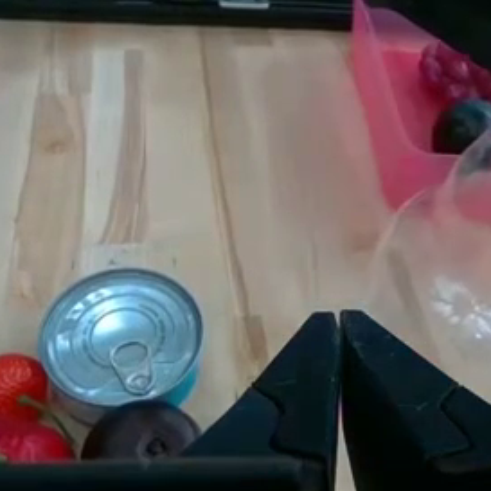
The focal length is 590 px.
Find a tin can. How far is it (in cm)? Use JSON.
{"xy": [123, 335], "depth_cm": 31.6}
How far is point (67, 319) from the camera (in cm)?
31.5
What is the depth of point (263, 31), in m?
0.598
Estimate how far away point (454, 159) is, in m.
0.404
